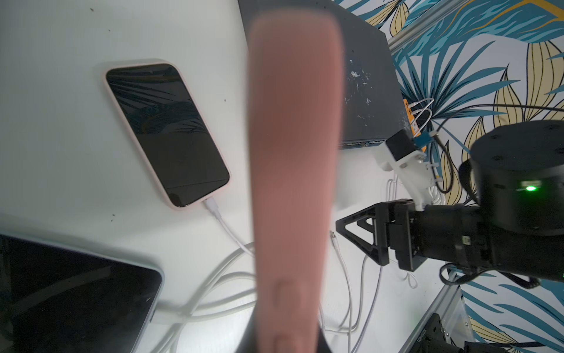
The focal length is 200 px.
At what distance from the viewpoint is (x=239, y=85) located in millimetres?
289

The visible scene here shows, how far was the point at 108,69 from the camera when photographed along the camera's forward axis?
20.1cm

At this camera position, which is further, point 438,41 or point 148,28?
point 438,41

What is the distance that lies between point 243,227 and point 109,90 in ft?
0.632

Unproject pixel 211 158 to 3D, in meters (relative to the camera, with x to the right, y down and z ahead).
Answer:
(-0.083, -0.018, 0.234)

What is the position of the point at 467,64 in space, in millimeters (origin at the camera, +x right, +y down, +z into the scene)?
(526, -294, 556)

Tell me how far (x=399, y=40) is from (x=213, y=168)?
763 mm

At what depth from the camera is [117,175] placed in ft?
0.618

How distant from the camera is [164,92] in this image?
218 mm

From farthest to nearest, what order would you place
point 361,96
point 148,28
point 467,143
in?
point 467,143 > point 361,96 > point 148,28

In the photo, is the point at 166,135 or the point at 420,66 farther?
the point at 420,66

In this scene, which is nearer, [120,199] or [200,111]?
[120,199]

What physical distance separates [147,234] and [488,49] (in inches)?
33.05

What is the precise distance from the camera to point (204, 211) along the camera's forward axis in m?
0.227

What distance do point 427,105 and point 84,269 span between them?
0.837 m

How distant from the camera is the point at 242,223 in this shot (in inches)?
9.84

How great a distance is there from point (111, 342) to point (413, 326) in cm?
53.5

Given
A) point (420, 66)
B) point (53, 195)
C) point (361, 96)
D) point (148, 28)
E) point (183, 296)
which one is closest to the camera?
point (53, 195)

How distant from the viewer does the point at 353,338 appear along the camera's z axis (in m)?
0.321

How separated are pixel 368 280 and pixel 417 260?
0.192 metres

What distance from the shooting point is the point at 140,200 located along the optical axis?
195 mm

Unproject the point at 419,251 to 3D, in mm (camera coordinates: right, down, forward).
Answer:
(147, 75, 211)

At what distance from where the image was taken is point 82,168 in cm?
17.4
